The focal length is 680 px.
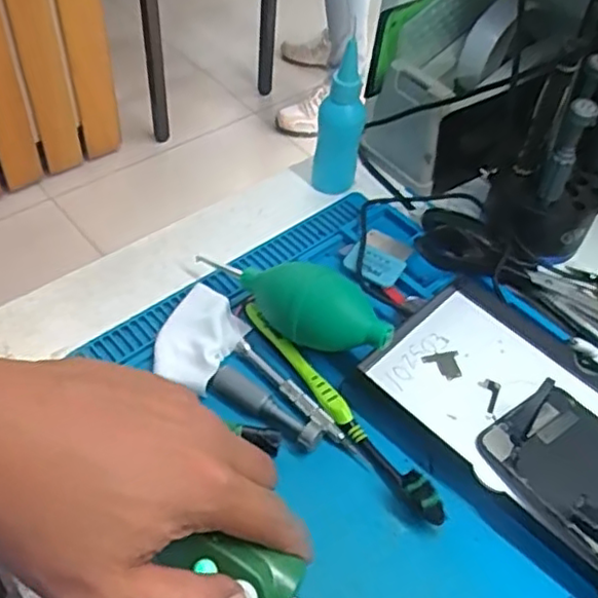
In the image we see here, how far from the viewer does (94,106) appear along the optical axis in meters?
1.616

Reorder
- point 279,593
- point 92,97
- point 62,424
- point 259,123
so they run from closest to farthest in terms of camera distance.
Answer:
1. point 62,424
2. point 279,593
3. point 92,97
4. point 259,123

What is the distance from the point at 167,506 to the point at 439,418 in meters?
0.202

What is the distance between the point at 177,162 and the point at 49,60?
1.283ft

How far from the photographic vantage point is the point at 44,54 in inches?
56.95

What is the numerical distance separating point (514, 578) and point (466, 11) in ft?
1.377

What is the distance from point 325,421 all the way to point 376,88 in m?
0.288

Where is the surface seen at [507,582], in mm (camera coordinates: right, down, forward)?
(108, 147, 352)

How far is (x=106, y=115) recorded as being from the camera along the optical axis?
164.5 cm

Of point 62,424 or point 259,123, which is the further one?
point 259,123

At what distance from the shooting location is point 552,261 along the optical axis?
515mm

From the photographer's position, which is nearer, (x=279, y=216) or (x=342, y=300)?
(x=342, y=300)

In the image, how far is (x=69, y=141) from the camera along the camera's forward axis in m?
1.630

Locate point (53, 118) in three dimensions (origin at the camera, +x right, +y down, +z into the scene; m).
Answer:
(-0.565, -0.416, 1.576)

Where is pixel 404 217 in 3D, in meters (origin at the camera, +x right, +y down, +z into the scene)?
(0.081, -0.063, 0.522)

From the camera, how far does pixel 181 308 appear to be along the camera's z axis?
1.477 feet

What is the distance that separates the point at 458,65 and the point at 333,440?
13.06 inches

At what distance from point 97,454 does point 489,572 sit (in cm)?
22.2

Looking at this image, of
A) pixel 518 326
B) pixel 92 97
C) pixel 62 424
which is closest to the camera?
pixel 62 424

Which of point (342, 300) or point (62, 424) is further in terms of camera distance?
point (342, 300)

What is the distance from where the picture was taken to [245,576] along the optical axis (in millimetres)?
292

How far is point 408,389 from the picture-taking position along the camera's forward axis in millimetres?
416

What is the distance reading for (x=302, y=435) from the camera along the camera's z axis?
387 millimetres
